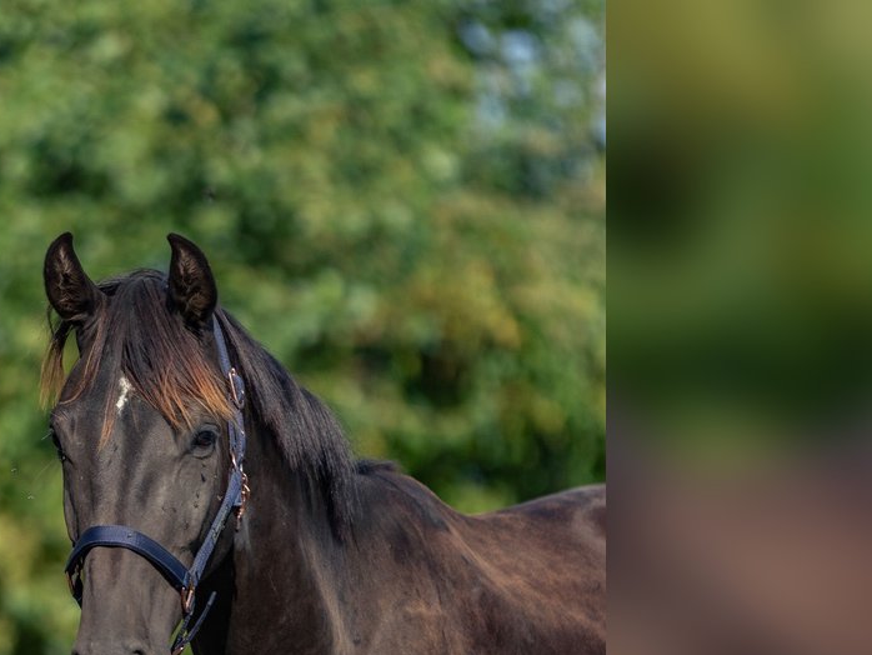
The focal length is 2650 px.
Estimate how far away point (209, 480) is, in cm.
349.0
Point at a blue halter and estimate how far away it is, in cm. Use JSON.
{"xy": [158, 548], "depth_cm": 339.2}
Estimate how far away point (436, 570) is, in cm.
406.9
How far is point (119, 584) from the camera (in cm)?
336.7
